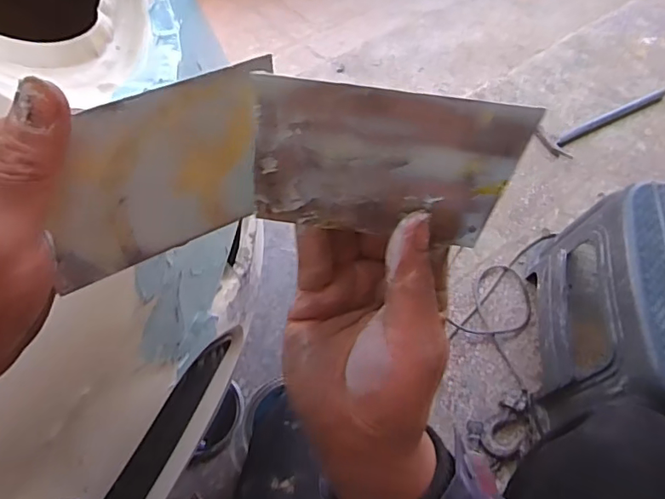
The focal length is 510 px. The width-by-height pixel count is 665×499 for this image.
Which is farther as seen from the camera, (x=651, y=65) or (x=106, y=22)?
(x=651, y=65)

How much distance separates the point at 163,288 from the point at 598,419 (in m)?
0.45

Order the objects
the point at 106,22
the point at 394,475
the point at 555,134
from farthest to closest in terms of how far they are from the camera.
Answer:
the point at 555,134, the point at 106,22, the point at 394,475

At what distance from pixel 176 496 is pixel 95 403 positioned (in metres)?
0.57

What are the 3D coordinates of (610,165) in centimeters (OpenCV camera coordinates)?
(73.4, -22.0, 128.7)

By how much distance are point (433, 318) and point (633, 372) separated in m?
0.67

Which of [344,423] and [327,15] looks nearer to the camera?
[344,423]

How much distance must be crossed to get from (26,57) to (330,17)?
4.386 ft

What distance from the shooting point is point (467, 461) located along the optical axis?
0.33 metres

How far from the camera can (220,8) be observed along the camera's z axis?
1.67m

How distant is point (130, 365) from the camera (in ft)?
1.53

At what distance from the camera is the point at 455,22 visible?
1.50 m

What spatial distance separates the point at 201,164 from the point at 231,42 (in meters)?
1.36

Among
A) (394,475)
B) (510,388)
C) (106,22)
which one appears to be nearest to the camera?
(394,475)

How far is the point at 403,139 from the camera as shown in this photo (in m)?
0.24

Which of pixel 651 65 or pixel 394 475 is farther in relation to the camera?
pixel 651 65

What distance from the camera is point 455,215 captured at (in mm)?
252

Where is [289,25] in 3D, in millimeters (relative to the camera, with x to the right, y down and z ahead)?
(-131, -691, 1559)

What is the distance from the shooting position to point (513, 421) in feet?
3.26

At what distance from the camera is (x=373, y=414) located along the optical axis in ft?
0.85

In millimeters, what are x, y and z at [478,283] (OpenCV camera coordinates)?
(325, 74, 1115)

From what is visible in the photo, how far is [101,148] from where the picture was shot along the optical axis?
0.783ft

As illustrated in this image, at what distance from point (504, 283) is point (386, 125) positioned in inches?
38.19
